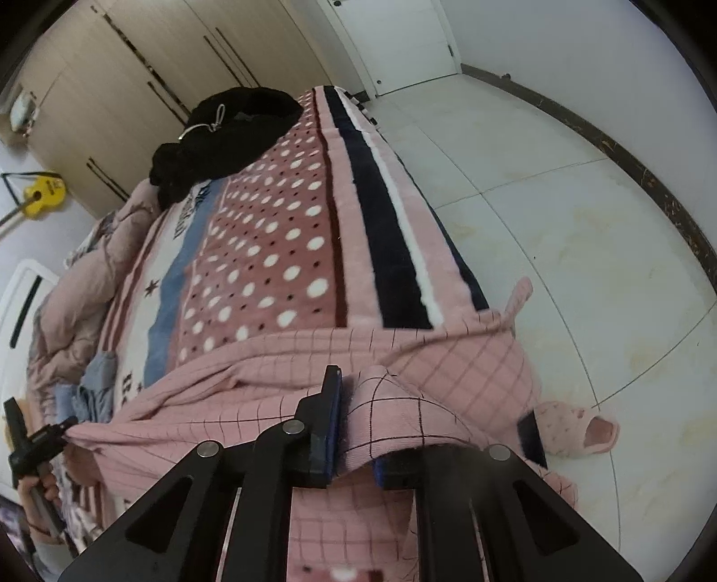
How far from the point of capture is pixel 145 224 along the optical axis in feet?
2.400

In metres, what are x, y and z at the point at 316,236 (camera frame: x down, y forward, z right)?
(-0.071, 0.277, -0.039)

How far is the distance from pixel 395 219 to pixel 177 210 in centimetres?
69.9

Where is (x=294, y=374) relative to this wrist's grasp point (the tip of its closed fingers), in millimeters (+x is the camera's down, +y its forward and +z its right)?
(16, 73, -46)

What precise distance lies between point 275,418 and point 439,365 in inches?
4.40

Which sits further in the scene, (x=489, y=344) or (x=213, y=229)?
(x=213, y=229)

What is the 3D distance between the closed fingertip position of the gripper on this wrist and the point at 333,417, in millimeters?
43

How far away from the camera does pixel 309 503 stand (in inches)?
5.66

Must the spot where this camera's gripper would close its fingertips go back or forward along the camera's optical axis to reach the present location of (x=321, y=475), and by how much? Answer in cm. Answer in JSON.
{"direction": "back", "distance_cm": 6.5}

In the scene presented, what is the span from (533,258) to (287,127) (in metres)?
0.775

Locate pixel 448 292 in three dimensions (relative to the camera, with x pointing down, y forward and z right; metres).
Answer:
(-0.010, 0.195, 0.070)

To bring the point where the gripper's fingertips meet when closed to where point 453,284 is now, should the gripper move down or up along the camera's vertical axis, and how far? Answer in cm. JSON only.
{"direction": "up", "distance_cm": 5.2}

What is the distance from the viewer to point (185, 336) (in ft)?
0.996

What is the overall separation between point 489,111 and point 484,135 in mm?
316

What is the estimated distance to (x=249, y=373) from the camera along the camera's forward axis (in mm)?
224

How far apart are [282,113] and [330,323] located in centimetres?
60.1

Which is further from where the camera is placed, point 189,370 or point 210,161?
point 210,161

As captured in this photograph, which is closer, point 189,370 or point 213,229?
point 189,370

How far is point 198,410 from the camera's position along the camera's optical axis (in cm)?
22.6

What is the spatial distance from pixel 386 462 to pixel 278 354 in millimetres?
166

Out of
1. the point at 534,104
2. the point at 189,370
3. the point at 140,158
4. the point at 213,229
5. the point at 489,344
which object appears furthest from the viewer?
the point at 140,158

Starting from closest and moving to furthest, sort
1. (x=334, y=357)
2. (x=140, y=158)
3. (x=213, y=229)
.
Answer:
(x=334, y=357), (x=213, y=229), (x=140, y=158)

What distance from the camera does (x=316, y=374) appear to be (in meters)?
0.194

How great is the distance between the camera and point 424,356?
17.1 centimetres

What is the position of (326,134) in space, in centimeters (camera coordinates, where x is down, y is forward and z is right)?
(-29.8, 41.4, -4.7)

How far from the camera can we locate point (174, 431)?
201mm

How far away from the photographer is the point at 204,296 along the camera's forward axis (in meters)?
0.324
